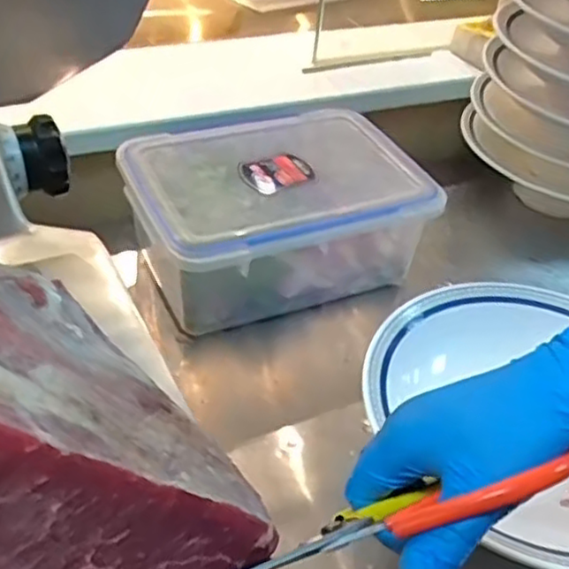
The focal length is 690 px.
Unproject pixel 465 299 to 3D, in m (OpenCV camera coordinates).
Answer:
(0.174, 0.014, 0.663)

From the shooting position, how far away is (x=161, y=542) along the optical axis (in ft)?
0.812

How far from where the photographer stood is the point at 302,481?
1.948ft

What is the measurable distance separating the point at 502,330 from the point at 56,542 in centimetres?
52.3

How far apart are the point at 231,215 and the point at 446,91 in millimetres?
435

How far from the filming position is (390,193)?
70.9cm

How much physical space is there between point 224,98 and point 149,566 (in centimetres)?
84.4

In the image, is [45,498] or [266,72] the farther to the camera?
[266,72]

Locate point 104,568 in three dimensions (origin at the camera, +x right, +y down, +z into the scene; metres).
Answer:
(-0.064, 0.101, 0.241)

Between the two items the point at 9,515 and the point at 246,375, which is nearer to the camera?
the point at 9,515

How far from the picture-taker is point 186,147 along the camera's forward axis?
28.89 inches

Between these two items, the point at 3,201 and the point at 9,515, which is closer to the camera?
the point at 9,515

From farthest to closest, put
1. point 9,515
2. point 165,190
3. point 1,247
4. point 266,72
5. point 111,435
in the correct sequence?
point 266,72, point 165,190, point 1,247, point 111,435, point 9,515

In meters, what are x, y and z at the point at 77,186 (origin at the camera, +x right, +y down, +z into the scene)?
(-0.239, -0.113, 0.792)

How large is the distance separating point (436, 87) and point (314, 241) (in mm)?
383

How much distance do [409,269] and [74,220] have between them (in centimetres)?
39.5

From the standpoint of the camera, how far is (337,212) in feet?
2.271

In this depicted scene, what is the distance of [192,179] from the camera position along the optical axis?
2.285 feet

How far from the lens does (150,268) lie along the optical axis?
0.751 m

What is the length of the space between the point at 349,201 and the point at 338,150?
98mm

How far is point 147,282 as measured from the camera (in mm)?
748

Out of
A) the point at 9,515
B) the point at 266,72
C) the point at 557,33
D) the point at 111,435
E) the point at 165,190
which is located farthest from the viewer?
the point at 266,72

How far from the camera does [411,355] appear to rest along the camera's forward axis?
2.158ft
